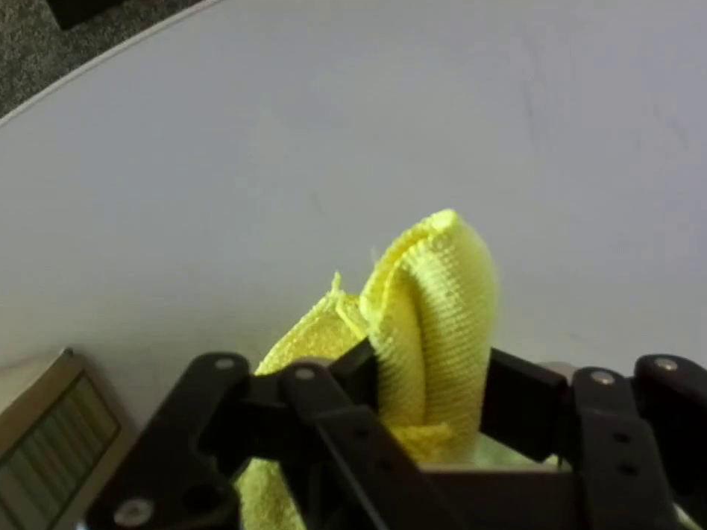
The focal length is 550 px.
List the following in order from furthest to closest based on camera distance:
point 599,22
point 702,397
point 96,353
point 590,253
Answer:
1. point 96,353
2. point 590,253
3. point 599,22
4. point 702,397

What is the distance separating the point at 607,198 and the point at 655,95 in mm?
41

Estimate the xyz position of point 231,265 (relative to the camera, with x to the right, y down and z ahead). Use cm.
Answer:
(-5.6, 0.0, 24.5)

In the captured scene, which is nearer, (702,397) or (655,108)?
(702,397)

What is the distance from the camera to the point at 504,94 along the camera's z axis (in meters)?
0.214

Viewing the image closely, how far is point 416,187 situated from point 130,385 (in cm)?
17.4

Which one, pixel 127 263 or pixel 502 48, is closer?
pixel 502 48

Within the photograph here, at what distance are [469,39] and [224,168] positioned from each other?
0.109m

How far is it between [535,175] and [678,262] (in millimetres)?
71

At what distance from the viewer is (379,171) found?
0.227m

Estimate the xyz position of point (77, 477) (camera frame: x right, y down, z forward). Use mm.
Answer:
(-122, 94, 233)

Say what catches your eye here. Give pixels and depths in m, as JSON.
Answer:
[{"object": "cloth", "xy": [449, 317], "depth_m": 0.138}]

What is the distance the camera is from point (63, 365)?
0.814ft

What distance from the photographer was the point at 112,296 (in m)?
0.254

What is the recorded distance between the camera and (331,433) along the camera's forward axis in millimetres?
95

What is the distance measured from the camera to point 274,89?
217 mm

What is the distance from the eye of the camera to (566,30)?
0.676 feet

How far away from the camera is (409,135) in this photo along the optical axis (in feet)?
0.726
